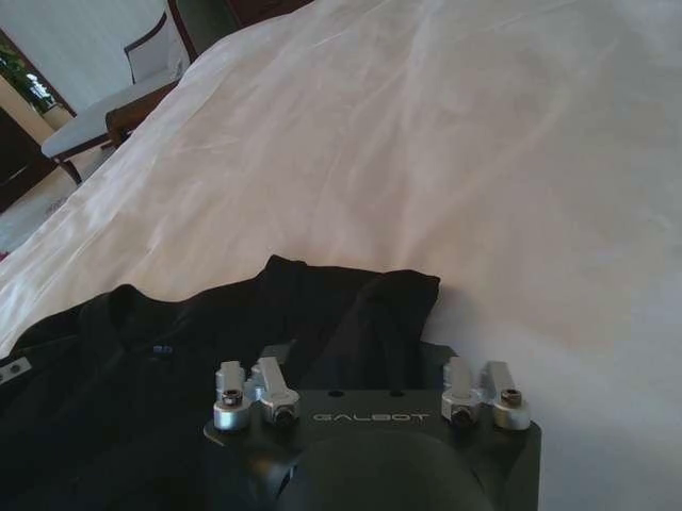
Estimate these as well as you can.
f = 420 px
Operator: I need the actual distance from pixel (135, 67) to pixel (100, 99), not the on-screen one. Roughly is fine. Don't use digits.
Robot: Six hundred eight millimetres
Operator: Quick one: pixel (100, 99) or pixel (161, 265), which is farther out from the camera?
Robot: Pixel (100, 99)
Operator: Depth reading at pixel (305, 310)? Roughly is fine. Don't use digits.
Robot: Two hundred sixty-nine millimetres
